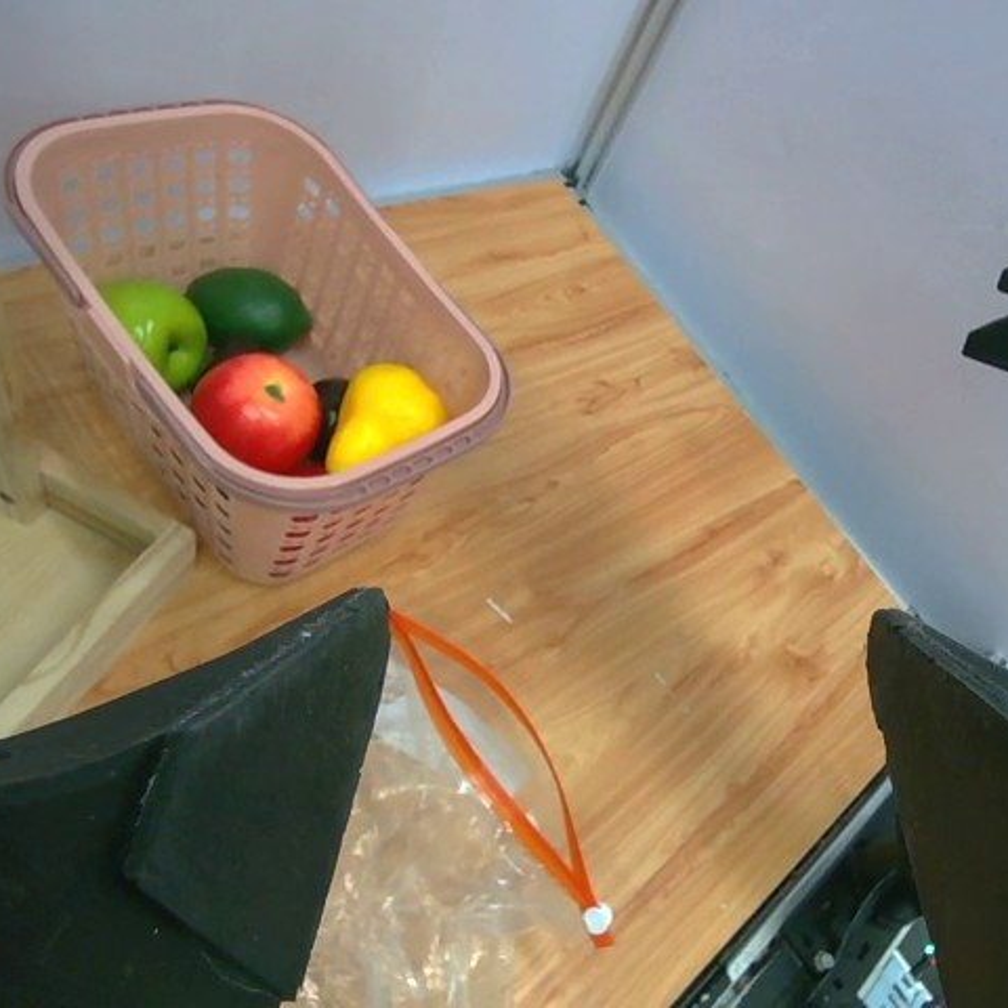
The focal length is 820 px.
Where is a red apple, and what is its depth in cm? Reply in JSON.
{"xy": [259, 404], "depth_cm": 51.0}
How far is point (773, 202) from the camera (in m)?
0.844
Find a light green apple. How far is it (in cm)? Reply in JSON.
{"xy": [156, 313], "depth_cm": 55.3}
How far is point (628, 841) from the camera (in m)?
0.596
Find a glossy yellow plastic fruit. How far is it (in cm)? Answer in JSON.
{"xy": [389, 408], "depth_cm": 54.4}
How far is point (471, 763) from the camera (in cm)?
47.6
